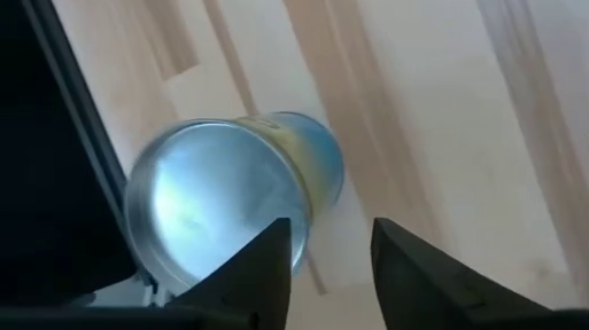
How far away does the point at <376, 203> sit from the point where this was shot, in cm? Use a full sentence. Looking through the camera, the point at <376, 203> is about 21.0 cm away.
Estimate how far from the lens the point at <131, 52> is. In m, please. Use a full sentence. The camera sees the point at <131, 52> at a depth of 0.240 m.
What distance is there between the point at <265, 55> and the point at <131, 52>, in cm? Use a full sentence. The point at <265, 55> and the point at <131, 52> are 9.1 cm apart.
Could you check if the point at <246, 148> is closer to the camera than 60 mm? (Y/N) N
